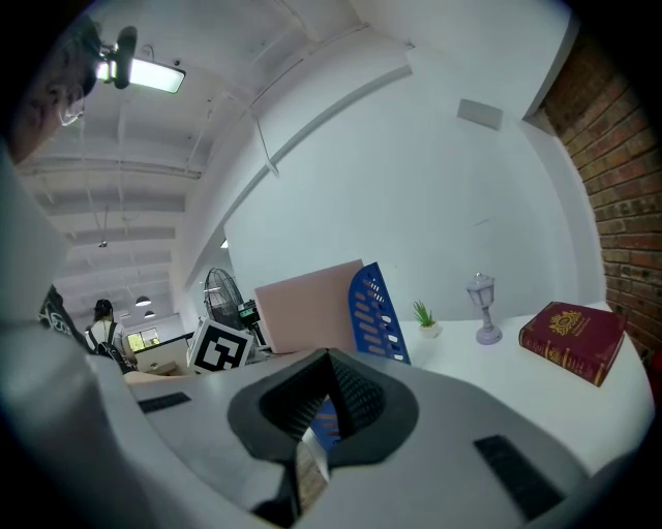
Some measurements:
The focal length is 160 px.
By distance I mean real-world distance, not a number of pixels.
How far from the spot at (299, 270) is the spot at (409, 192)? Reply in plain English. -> As the crow flies, the spot at (409, 192) to the spot at (299, 270) is 0.828 meters.
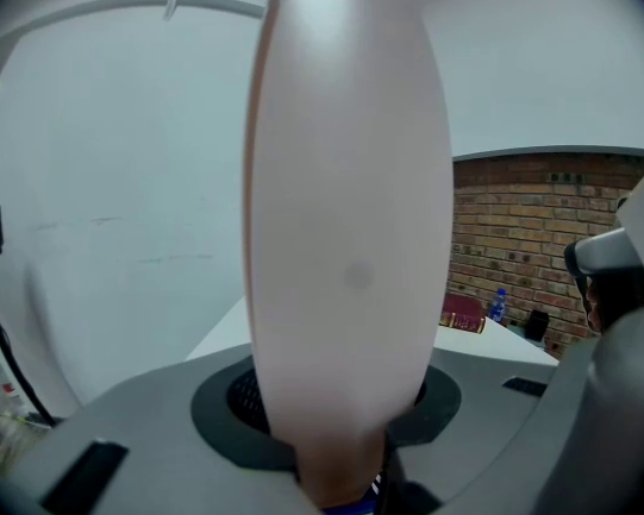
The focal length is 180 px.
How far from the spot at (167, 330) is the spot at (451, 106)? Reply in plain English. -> As the crow flies, the spot at (451, 106) to the spot at (167, 330) is 1.701 meters.
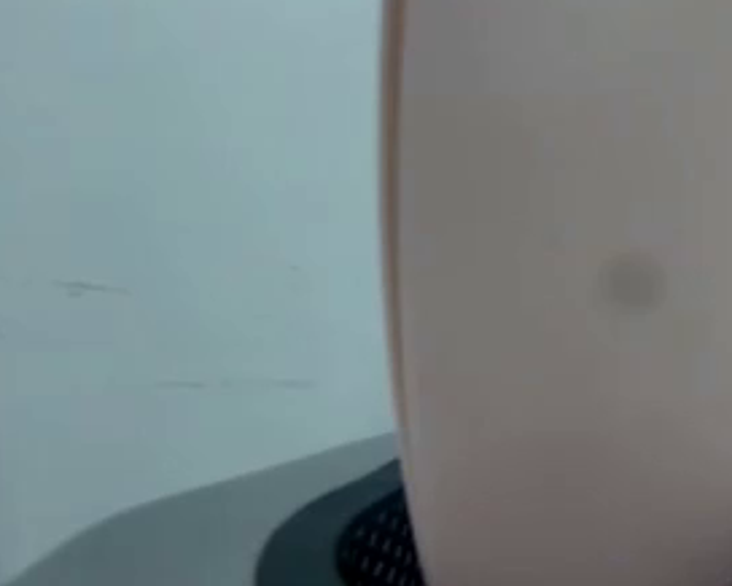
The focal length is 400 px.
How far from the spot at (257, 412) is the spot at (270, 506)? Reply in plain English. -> As the crow flies, the spot at (270, 506) to the spot at (257, 412) is 0.167 meters.
